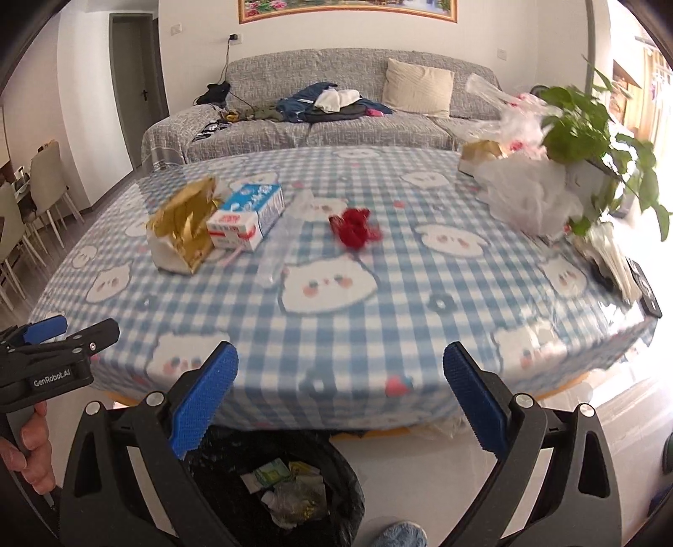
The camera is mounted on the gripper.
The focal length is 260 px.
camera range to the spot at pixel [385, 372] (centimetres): 20.4
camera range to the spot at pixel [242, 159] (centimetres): 59.1
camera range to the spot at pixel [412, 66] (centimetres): 120.1
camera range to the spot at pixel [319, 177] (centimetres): 47.4
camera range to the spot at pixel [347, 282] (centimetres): 27.8
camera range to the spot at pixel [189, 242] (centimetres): 31.5
